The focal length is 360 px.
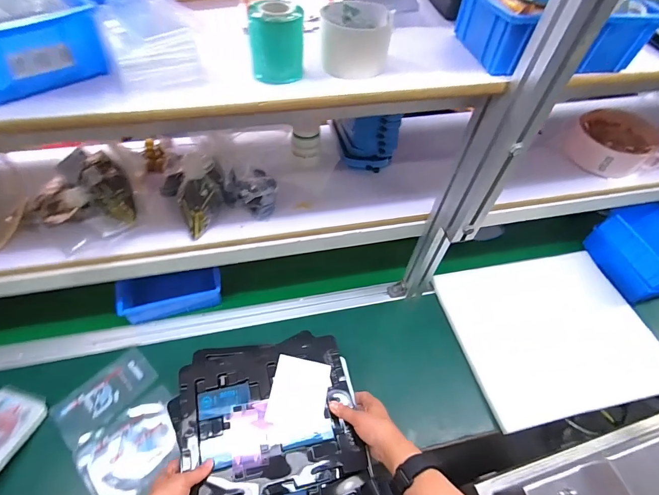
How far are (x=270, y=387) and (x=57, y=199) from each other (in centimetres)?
46.0

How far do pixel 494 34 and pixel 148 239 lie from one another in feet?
1.838

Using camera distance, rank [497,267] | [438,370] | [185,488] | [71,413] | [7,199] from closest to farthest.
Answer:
[185,488]
[7,199]
[71,413]
[438,370]
[497,267]

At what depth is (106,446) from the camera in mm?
581

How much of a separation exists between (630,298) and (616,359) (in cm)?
14.9

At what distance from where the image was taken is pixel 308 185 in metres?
0.695

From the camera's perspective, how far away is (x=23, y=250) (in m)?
0.538

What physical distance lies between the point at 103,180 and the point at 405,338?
642 mm

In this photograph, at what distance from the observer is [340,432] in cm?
57.1

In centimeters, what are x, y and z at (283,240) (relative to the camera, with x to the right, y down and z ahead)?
(-8.4, -1.1, 63.3)

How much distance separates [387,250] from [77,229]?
28.05 inches

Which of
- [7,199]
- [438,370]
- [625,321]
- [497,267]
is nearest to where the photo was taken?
[7,199]

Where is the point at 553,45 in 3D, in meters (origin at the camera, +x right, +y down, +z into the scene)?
(0.220, -0.200, 0.377)

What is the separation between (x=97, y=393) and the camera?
63.3 cm

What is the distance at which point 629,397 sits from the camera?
851 mm

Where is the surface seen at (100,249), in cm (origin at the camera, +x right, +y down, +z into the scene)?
(-35.0, 0.4, 53.3)

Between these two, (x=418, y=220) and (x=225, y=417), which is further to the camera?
(x=418, y=220)

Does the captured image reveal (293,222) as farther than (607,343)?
No

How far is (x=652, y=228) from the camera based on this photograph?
2.954ft

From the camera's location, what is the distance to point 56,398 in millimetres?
616

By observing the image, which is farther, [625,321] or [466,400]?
[625,321]

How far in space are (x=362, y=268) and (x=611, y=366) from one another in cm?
63.5

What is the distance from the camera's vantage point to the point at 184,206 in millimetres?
563
